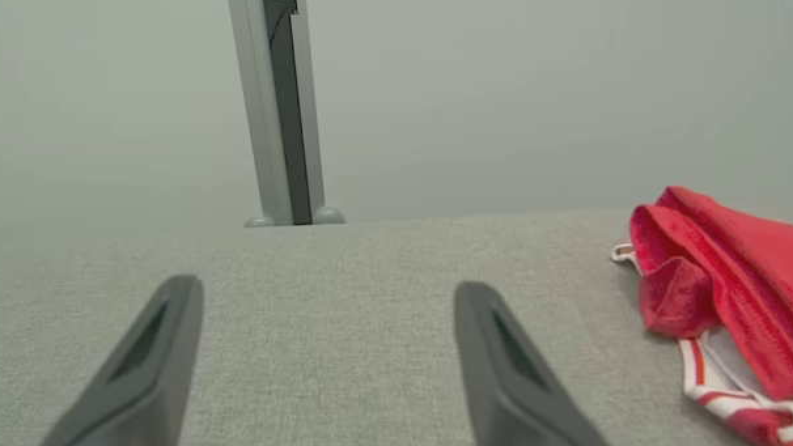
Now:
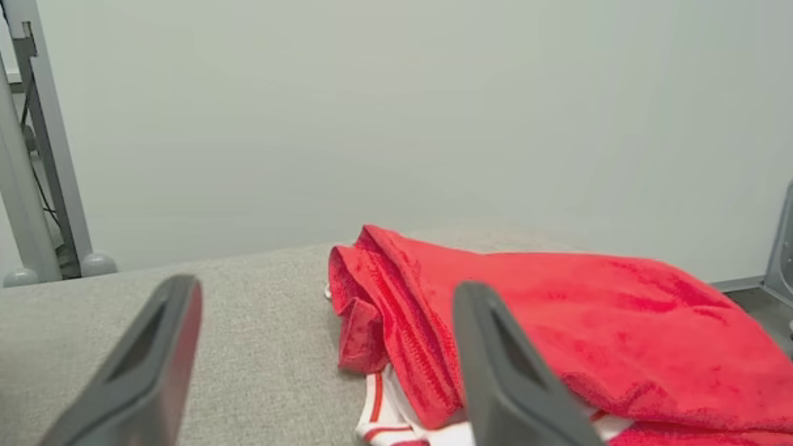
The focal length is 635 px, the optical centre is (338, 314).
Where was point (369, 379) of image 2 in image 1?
[683, 345]
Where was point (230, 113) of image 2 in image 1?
[476, 74]
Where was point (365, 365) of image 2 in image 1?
[682, 329]
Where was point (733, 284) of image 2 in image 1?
out of view
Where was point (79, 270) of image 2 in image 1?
[310, 220]
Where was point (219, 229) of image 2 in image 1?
[446, 192]
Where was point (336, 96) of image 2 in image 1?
[590, 60]
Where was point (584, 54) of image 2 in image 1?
out of view
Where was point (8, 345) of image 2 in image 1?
[303, 276]
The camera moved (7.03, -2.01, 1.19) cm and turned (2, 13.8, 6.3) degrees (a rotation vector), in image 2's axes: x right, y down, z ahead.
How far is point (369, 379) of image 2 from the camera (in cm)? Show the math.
Same point in image 1: (683, 345)
Lens distortion: small
Corrected for the turn = (683, 345) rotated by (-2, -13.8, -6.3) degrees = (508, 337)
Disparity in x = 508 - 369 = 139 px
Pixels from centre = 508 - 338 = 170 px
Depth = (focal length × move right - pixels from centre × move ahead) / disparity = (635 × 7.03 - 170 × 1.19) / 139 = (4464.05 - 202.3) / 139 = 4261.75 / 139 = 30.7 cm
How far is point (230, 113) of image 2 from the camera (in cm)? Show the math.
Same point in image 1: (476, 74)
Lens distortion: small
Corrected for the turn = (476, 74) rotated by (-2, -13.8, -6.3) degrees = (295, 98)
Disparity in x = 295 - 230 = 65 px
Pixels from centre = 295 - 338 = -43 px
Depth = (focal length × move right - pixels from centre × move ahead) / disparity = (635 × 7.03 - (-43) × 1.19) / 65 = (4464.05 - (-51.17)) / 65 = 4515.22 / 65 = 69.5 cm
